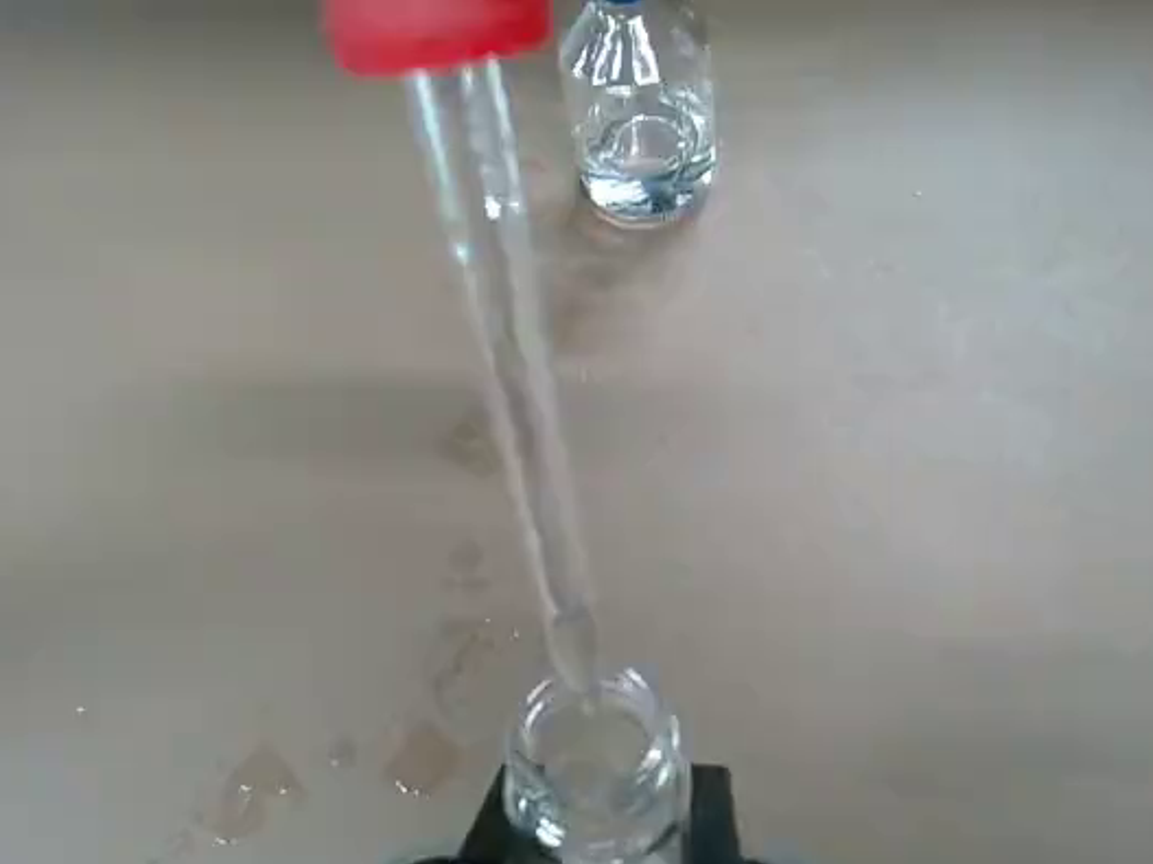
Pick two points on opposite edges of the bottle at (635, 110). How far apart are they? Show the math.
Actual size ≈ 5.6 cm
Endpoints: (569, 116), (713, 105)
Apparent size = √((713 − 569)² + (116 − 105)²) = 144 px
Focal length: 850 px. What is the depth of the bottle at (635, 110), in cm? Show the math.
Distance from the camera = focal length × actual size ÷ apparent size = 850 × 5.6 ÷ 144 = 33.1 cm
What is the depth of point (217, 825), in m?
0.27
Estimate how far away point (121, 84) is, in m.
0.42
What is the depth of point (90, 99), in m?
0.42
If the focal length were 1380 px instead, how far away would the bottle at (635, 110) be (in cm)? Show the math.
Distance from the camera = focal length × actual size ÷ apparent size = 1380 × 5.6 ÷ 144 = 53.7 cm
